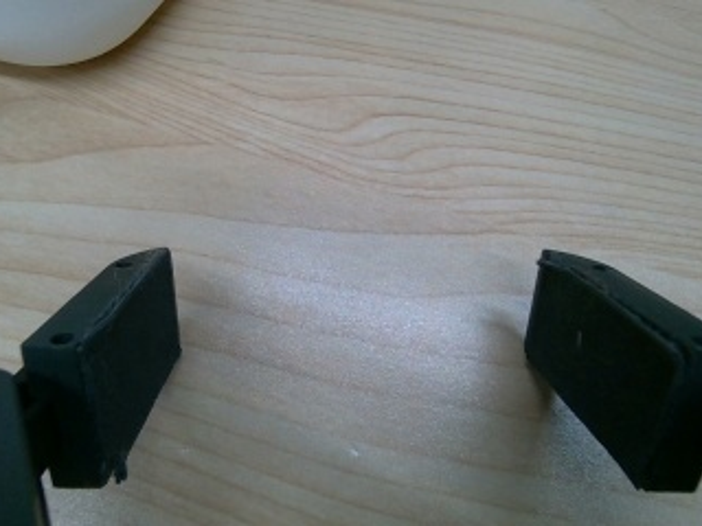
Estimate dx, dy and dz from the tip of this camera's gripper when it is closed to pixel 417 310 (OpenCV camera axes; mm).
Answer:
(15, 4, -6)

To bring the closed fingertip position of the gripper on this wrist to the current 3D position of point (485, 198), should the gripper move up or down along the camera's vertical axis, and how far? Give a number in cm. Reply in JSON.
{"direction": "up", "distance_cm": 2.3}

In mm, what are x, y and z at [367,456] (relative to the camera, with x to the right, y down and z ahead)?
(3, 37, 92)

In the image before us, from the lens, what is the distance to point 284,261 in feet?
0.360

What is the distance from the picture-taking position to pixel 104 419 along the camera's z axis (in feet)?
0.191

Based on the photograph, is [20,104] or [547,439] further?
[20,104]

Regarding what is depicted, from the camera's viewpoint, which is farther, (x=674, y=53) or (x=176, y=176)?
(x=674, y=53)

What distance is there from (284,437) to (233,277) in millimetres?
37

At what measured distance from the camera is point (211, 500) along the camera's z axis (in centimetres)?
8.6

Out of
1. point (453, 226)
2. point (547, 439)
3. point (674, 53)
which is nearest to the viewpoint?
point (547, 439)

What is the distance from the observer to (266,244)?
0.111m

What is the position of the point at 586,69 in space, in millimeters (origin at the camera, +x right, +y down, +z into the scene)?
(70, -58, 147)

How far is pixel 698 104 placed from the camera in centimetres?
14.3

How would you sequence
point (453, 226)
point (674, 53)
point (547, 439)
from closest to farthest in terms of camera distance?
point (547, 439) → point (453, 226) → point (674, 53)

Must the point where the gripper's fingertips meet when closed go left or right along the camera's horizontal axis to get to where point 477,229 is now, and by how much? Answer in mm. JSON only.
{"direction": "right", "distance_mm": 31}

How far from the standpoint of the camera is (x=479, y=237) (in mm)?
117

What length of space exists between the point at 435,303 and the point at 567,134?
6.5cm

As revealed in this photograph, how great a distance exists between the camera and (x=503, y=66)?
14.5 cm

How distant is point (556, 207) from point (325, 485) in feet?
0.281

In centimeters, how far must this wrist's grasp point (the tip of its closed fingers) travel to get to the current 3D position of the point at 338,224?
1.6

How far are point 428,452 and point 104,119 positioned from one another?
11.7 centimetres

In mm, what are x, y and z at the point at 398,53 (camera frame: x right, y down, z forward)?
(14, -63, 144)

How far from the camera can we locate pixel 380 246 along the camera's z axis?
0.114 metres

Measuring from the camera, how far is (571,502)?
0.092 m

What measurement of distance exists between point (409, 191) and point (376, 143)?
0.056 ft

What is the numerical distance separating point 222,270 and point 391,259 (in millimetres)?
39

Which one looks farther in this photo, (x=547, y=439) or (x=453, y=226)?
(x=453, y=226)
